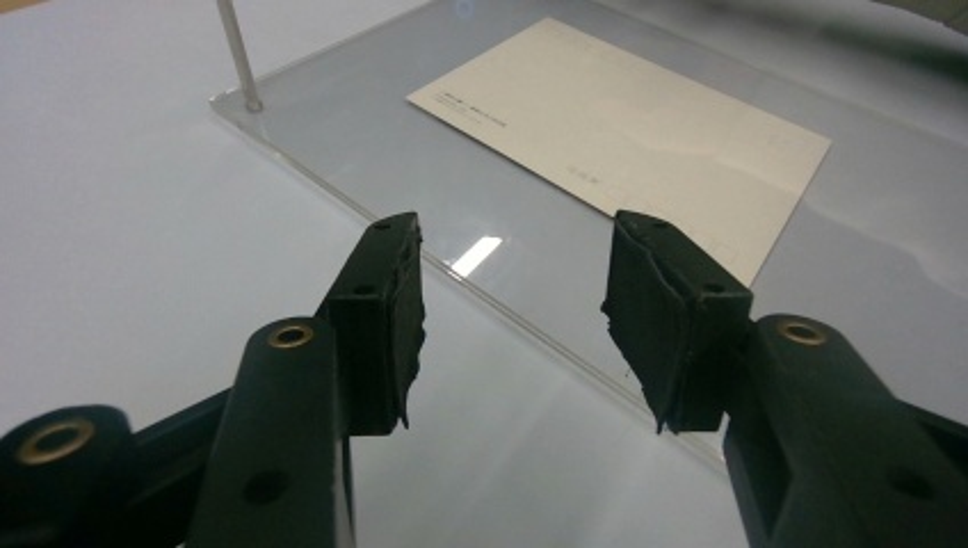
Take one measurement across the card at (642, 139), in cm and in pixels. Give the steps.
Physical size: about 18.6 cm
Opposite edges: (478, 57), (790, 213)
Size in the image = sqrt((790 - 478)^2 + (213 - 57)^2) = 349 px
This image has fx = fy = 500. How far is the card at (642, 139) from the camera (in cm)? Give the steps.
Distance = focal length * physical size / size in the image = 500 * 18.6 / 349 = 26.6 cm
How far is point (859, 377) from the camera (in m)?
0.06
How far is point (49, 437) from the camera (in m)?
0.06
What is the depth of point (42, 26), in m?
0.28
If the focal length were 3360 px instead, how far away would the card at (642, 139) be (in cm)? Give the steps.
Distance = focal length * physical size / size in the image = 3360 * 18.6 / 349 = 179.1 cm
